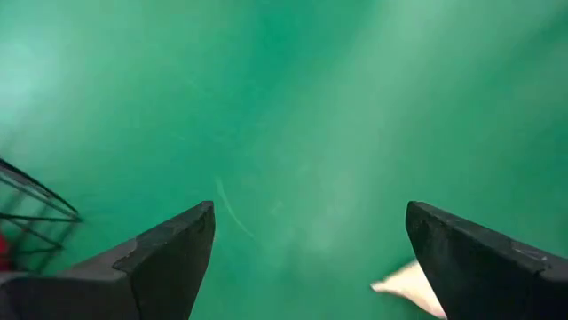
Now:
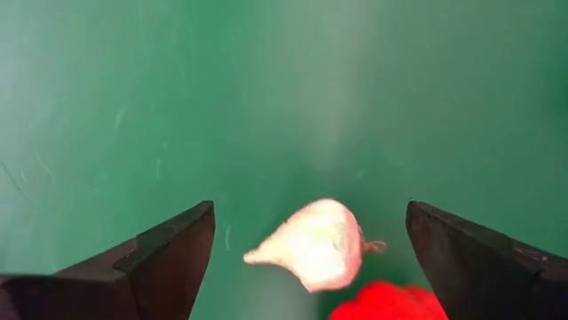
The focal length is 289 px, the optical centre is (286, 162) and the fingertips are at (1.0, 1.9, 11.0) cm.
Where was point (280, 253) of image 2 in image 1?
[410, 285]
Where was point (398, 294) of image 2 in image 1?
out of view
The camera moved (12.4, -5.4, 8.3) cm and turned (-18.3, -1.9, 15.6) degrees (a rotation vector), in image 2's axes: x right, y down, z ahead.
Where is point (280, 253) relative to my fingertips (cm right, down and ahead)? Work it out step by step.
Same point in image 1: (410, 285)
Lens distortion: small
Corrected for the turn = (410, 285) rotated by (18.3, 1.9, -15.6) degrees = (429, 152)
Disparity in x = 429 - 280 = 149 px
Pixels from centre = 429 - 286 = 143 px
Depth = (focal length * move right - pixels from centre * move ahead) / disparity = (289 * 12.4 - 143 * 8.3) / 149 = (3583.6 - 1186.9) / 149 = 2396.7 / 149 = 16.1 cm
Right of the camera = (x - centre x) * depth / focal length = (280 - 286) * 16.1 / 289 = -0.3 cm
Down from the camera = (y - centre y) * depth / focal length = (253 - 162) * 16.1 / 289 = 5.1 cm
Offset = (right, down, depth) - fingertips = (-0.3, 5.1, 16.1) - (1.0, 1.9, 11.0) = (-1.3, 3.2, 5.1) cm
Is that point where the fingertips would close? no
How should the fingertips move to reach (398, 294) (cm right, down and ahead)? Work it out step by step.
Same point in image 1: out of view, so can't triangulate
Depth ≈ 14.2 cm
Right of the camera = (x - centre x) * depth / focal length = (398 - 286) * 14.2 / 289 = 5.5 cm
Down from the camera = (y - centre y) * depth / focal length = (294 - 162) * 14.2 / 289 = 6.5 cm
Offset = (right, down, depth) - fingertips = (5.5, 6.5, 14.2) - (1.0, 1.9, 11.0) = (4.5, 4.6, 3.2) cm
Is that point where the fingertips would close? no
